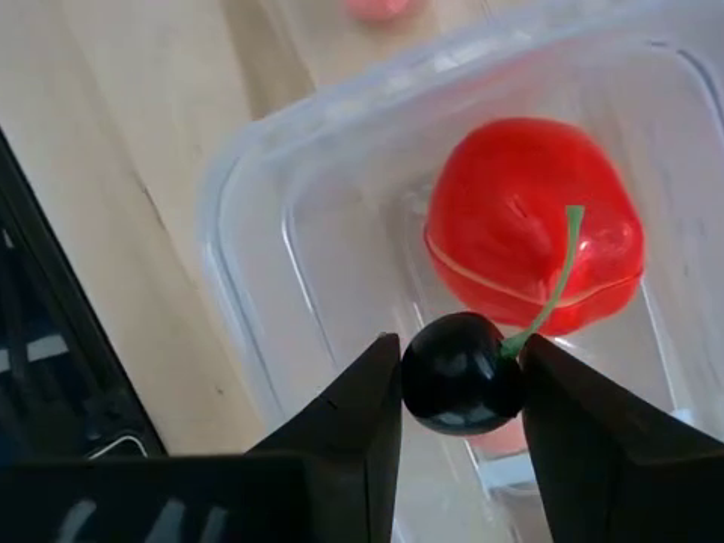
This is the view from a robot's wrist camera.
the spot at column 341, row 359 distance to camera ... 198 mm
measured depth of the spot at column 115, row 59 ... 203 mm
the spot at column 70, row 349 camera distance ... 224 mm
